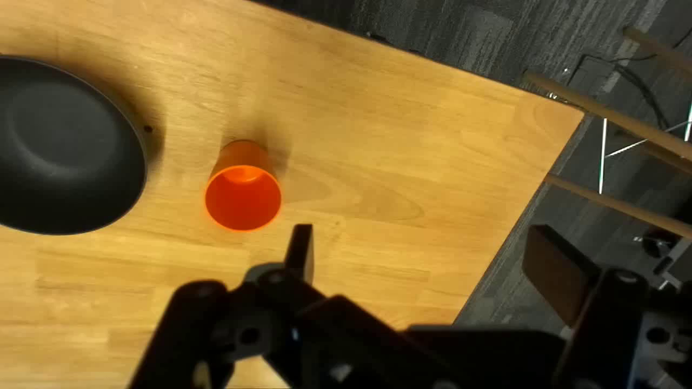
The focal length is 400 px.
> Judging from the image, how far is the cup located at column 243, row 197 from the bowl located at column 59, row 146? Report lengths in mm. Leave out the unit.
190
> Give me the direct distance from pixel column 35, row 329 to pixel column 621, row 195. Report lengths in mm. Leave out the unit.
1964
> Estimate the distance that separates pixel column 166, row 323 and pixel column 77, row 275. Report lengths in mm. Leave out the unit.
500
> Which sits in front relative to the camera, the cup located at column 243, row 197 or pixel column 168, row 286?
cup located at column 243, row 197
